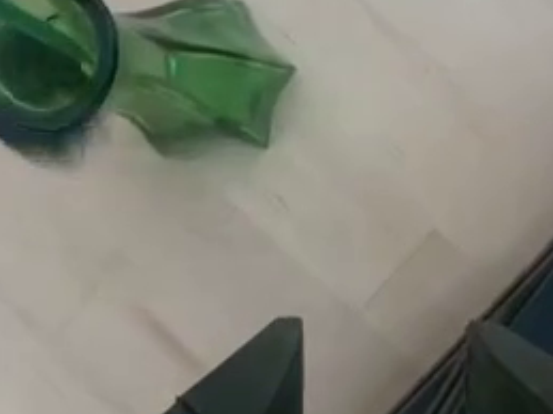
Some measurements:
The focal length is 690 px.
What's the camera's distance to pixel 220,376?
(a) 0.043 meters
(b) 0.081 meters
Answer: (b) 0.081 meters
Of pixel 334,37 and pixel 240,400, which is a longer way from the camera?
(a) pixel 240,400
(b) pixel 334,37
Answer: (b) pixel 334,37
how far away is pixel 541,289 from pixel 436,282
(a) 0.021 meters
(b) 0.045 meters
Answer: (b) 0.045 meters
